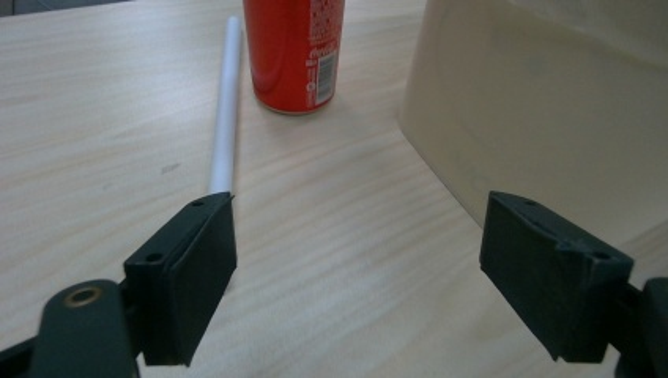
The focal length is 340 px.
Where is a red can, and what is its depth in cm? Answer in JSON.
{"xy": [295, 51], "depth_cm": 18.8}
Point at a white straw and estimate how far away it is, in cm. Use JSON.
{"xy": [224, 125], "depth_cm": 21.0}
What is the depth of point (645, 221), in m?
0.128
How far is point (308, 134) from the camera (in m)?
0.217
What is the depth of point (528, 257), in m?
0.079
